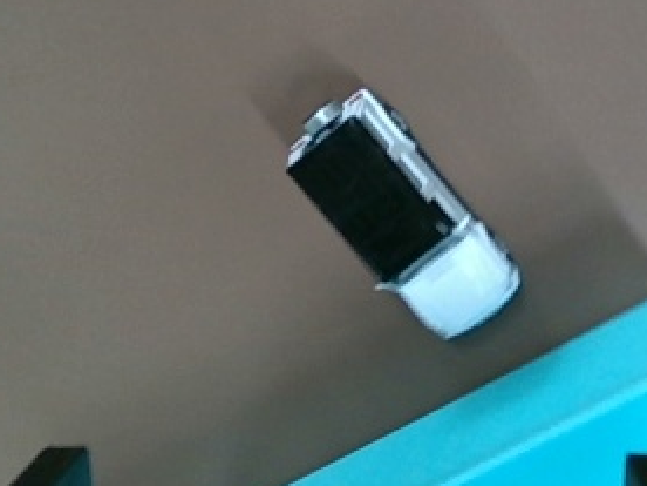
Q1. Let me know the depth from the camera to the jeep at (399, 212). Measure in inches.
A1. Approximately 14.5 in

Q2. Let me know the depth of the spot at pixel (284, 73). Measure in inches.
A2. Approximately 17.0 in

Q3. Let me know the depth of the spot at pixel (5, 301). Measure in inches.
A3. Approximately 19.3 in

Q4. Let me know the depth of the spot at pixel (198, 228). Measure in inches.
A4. Approximately 18.1 in

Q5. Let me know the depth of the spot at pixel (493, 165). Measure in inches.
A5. Approximately 16.7 in

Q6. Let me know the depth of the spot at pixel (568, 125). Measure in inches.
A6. Approximately 16.2 in

